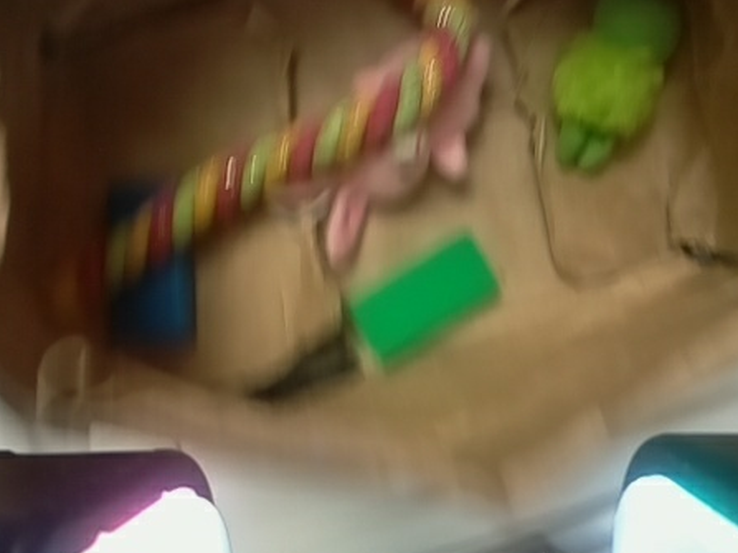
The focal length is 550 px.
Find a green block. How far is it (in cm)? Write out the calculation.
Location: (446, 286)
Opposite edges: (363, 337), (488, 262)
Apparent size = sqrt((488 - 363)^2 + (337 - 262)^2) = 146 px
Real size ≈ 6.2 cm
Distance = focal length * real size / apparent size = 550 * 6.2 / 146 = 23.4 cm
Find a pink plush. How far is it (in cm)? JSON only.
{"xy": [390, 175], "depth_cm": 21.8}
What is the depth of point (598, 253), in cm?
24.5
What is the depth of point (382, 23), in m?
0.238
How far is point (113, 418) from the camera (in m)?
0.152
